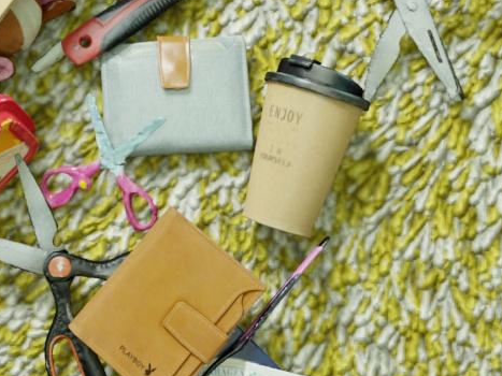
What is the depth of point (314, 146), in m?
0.793
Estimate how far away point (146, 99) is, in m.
0.848
